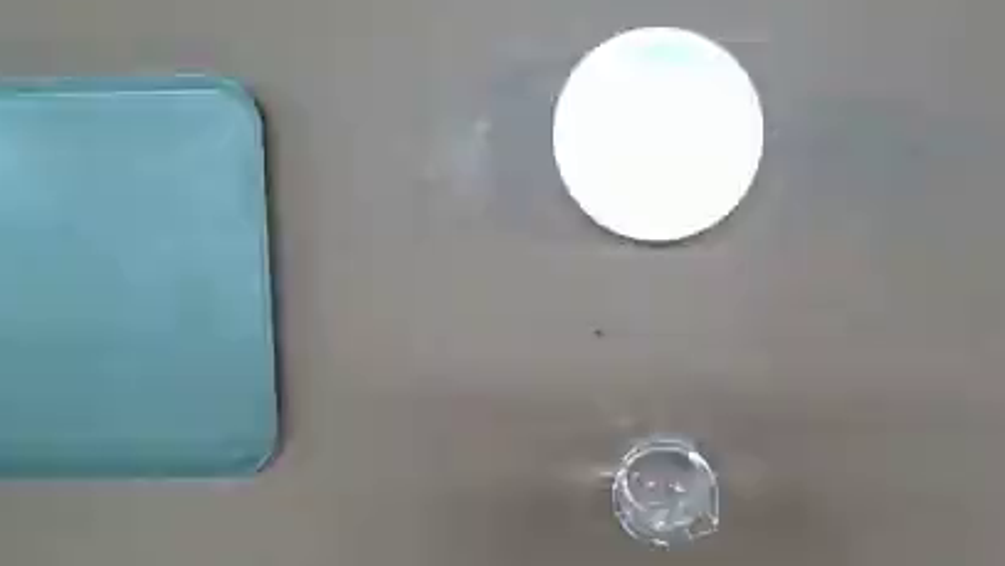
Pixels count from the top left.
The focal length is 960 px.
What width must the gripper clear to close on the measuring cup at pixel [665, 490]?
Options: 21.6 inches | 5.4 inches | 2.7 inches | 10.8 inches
2.7 inches
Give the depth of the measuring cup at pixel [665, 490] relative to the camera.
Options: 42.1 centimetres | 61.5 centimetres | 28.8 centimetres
61.5 centimetres
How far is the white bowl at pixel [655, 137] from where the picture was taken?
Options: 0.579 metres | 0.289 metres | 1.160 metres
0.579 metres
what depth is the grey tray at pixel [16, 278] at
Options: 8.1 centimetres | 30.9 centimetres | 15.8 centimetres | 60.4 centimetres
60.4 centimetres
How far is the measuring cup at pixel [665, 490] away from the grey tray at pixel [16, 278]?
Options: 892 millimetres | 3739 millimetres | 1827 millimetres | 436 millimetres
436 millimetres
